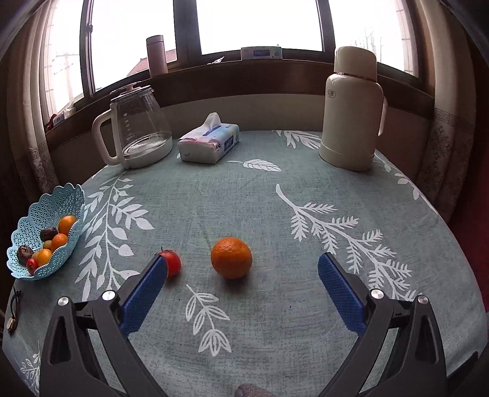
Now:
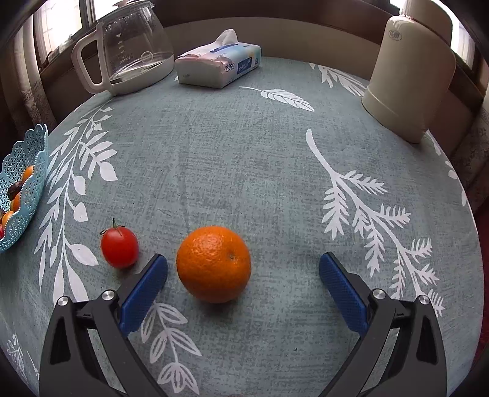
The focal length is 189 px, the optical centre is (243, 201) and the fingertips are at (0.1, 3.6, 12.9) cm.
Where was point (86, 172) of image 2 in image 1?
[124, 225]
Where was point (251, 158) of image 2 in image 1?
[243, 208]
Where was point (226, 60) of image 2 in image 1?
[216, 141]
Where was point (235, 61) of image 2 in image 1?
[222, 141]
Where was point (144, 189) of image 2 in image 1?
[177, 232]
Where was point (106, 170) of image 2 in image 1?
[143, 223]
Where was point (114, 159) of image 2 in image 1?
[147, 215]
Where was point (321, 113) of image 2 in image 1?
[286, 171]
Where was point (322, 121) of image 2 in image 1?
[286, 176]
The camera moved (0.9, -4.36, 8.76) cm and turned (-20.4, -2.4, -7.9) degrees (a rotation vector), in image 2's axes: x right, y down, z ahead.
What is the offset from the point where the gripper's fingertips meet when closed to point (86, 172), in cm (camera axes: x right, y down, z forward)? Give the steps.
Same point in image 1: (124, 225)
Lens distortion: too large to triangulate
Depth by eye ~ 15.6 cm
Right of the camera ~ -17.6 cm
Down from the camera ~ -3.3 cm
Offset = (right, down, depth) - fingertips = (-17.6, -3.3, 15.6) - (0.1, 3.6, 12.9) = (-17.7, -6.9, 2.7) cm
Is that point where the fingertips would close? no
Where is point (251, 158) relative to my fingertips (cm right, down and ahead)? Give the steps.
Same point in image 1: (243, 208)
Lens distortion: small
With the camera's turn undone = (243, 208) rotated by (20.4, 2.4, 7.9) degrees = (255, 139)
Parallax in y = 139 - 158 = -19 px
Pixels from centre = 139 - 201 = -62 px
Depth = (focal length * move down - pixels from centre * move ahead) / parallax = (189 * (-4.36) - (-62) * 8.76) / (-19) = (-824.04 - (-543.12)) / (-19) = -280.92 / (-19) = 14.8 cm
Right of the camera = (x - centre x) * depth / focal length = (251 - 243) * 14.8 / 189 = 0.6 cm
Down from the camera = (y - centre y) * depth / focal length = (158 - 201) * 14.8 / 189 = -3.4 cm
Offset = (right, down, depth) - fingertips = (0.6, -3.4, 14.8) - (0.1, 3.6, 12.9) = (0.5, -7.0, 1.9) cm
Is that point where the fingertips would close? no
